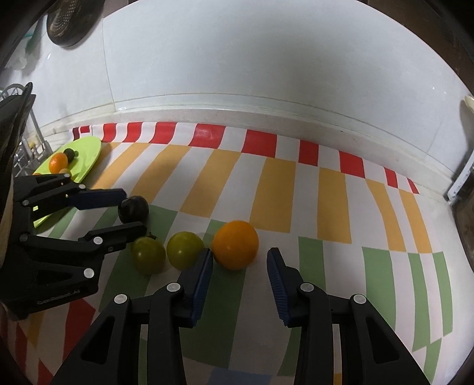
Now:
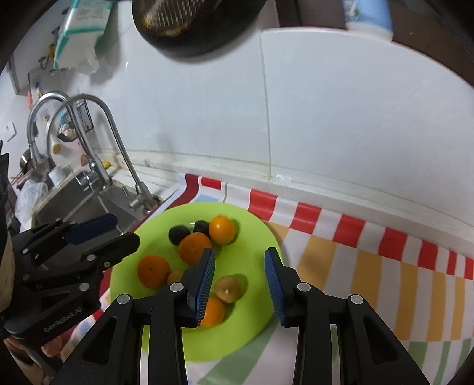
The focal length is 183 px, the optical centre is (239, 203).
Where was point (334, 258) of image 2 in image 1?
[143, 153]
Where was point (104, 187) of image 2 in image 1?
[29, 161]
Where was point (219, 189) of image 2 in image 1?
[89, 131]
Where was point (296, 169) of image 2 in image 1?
[127, 99]
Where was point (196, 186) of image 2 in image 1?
[78, 135]
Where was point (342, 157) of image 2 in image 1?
[148, 78]
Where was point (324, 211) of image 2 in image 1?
[144, 123]
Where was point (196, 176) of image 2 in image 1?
[77, 128]
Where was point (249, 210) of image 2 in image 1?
[103, 140]
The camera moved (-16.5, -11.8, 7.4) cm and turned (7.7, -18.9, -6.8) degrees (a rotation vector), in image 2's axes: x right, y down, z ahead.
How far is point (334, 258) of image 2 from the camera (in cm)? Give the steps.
Same point in image 1: (143, 153)
Lens distortion: too large to triangulate
Depth by eye ≈ 19.6 cm
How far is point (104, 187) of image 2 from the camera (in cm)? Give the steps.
Same point in image 1: (29, 161)
Lens distortion: too large to triangulate
Depth by eye ≈ 45.0 cm
